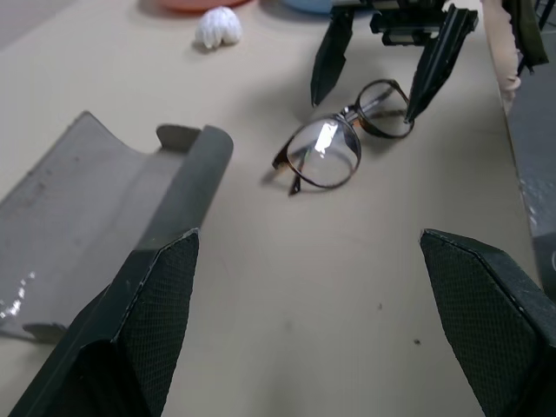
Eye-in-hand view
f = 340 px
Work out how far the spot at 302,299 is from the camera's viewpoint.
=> 18 cm.
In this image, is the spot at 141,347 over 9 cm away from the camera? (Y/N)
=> N.
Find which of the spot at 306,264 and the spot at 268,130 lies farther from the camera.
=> The spot at 268,130.
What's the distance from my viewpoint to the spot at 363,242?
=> 20 cm.
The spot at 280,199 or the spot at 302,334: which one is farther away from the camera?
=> The spot at 280,199.
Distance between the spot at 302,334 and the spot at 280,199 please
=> 9 cm.
